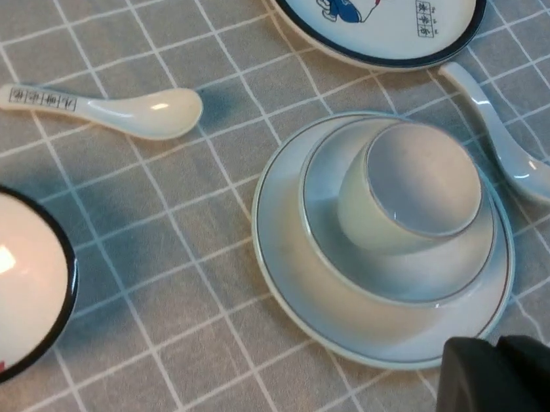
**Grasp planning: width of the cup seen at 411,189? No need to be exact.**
8 cm.

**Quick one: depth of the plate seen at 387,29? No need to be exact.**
47 cm.

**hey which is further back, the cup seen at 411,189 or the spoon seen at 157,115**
The spoon.

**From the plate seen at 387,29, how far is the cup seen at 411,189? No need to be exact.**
20 cm.

